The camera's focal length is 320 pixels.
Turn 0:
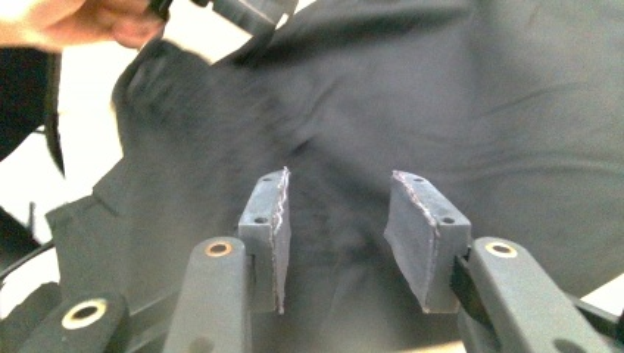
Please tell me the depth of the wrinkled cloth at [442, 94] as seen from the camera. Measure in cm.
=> 21.2cm
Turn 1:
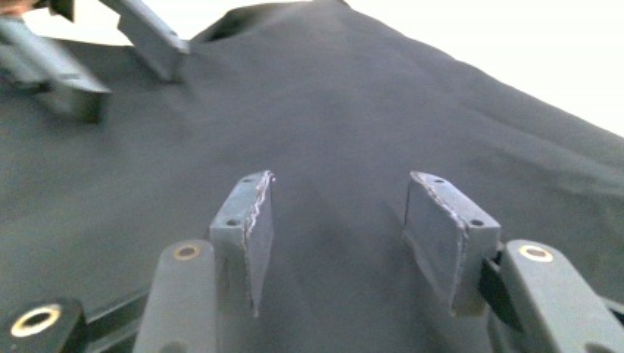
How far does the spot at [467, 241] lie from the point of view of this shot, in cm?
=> 6.9cm
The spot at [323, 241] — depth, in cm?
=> 13.9cm
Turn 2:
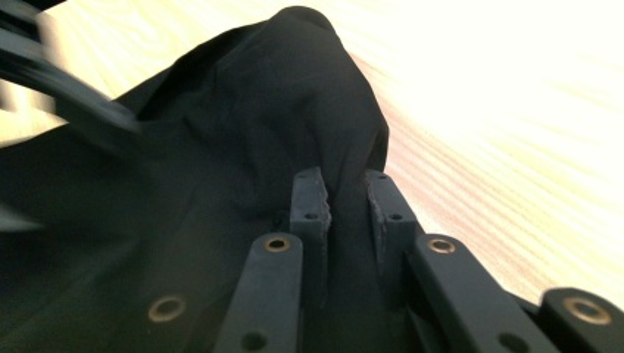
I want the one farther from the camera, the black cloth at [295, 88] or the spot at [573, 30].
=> the spot at [573, 30]
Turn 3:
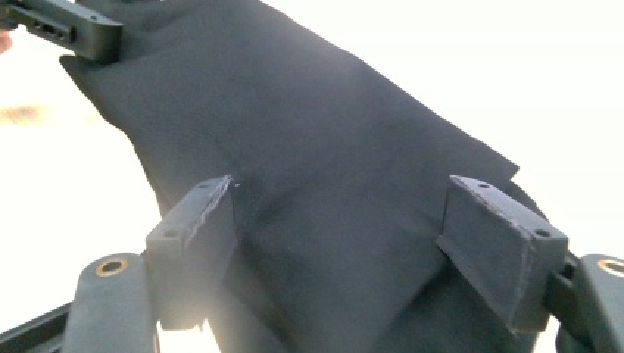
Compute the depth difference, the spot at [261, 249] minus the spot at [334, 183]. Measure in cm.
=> -3.0cm
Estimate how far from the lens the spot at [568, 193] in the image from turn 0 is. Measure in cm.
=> 16.7cm
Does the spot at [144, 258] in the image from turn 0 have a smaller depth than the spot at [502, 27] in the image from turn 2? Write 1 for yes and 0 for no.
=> 1
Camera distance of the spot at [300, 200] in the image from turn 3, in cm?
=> 15.0cm
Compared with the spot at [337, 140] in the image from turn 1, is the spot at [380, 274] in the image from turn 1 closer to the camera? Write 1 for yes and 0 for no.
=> 1
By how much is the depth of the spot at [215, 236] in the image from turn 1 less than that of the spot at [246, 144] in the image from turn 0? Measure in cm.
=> 14.7cm
